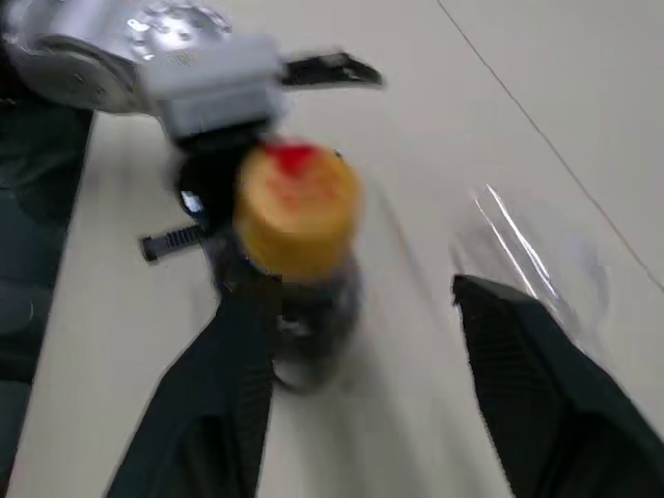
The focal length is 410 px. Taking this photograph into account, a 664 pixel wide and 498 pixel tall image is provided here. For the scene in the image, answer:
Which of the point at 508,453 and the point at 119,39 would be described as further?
the point at 119,39

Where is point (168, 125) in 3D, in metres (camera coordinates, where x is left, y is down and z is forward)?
(0.055, -0.044, 0.142)

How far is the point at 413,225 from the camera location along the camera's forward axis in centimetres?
29.3

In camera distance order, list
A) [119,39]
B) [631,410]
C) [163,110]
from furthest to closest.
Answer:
[119,39] → [163,110] → [631,410]

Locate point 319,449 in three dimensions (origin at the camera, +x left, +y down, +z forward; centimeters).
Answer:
(0.4, 10.3, 20.9)

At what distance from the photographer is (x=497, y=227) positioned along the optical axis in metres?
0.294

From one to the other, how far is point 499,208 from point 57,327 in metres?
0.308

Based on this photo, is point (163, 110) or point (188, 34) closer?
point (163, 110)

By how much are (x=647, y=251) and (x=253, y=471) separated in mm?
325

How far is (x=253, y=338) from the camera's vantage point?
7.2cm

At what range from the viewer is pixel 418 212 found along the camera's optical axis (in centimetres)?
30.0

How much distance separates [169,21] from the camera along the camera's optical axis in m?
0.203

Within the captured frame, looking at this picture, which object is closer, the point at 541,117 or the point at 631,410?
the point at 631,410

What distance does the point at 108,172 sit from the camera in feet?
1.030

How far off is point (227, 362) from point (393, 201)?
25.4 cm

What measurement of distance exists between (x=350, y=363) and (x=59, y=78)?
0.220m

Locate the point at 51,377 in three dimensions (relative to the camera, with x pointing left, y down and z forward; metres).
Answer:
(0.155, 0.072, 0.229)

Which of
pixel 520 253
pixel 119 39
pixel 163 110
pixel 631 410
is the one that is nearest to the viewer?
pixel 631 410

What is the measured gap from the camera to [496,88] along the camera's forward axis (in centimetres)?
39.5

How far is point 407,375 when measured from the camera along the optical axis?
230mm

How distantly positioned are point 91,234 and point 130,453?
10.43 inches

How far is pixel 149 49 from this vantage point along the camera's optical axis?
197 millimetres

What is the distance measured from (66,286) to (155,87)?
0.602 feet
